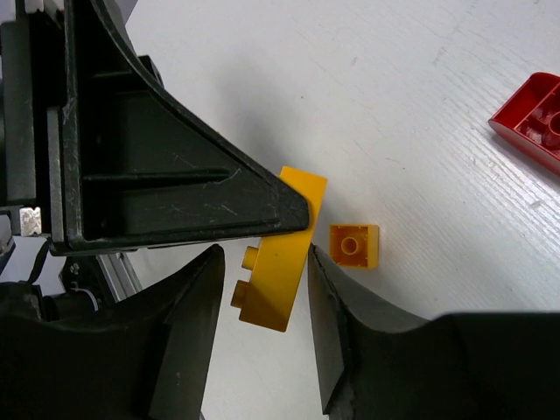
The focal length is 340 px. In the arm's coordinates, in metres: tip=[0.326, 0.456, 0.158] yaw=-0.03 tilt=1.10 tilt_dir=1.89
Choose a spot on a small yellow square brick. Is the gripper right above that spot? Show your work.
Small yellow square brick: at (354, 246)
Going straight down, the gripper lands at: (265, 253)
Offset right in the image ≈ -0.005 m, ignoring height (the point only appears right of the landing spot because of the viewpoint)
Offset up in the image ≈ 0.006 m
Image right, in the arm's axes = (cos(yaw), sin(yaw)) = (cos(-0.03), sin(-0.03)) = (1.000, -0.030)
Image up, in the arm's axes = (-sin(yaw), cos(yaw)) = (0.030, 1.000)
Move = offset right × image right + offset up × image up = -0.005 × (1.000, -0.030) + 0.006 × (0.030, 1.000) = (-0.005, 0.006) m
Goal = tip + move = (0.326, 0.456) + (-0.005, 0.006) = (0.321, 0.462) m
Length of the move = √((-0.005)² + 0.006²) = 0.008 m
Lined up (within 0.02 m)? 0.008 < 0.02, so yes
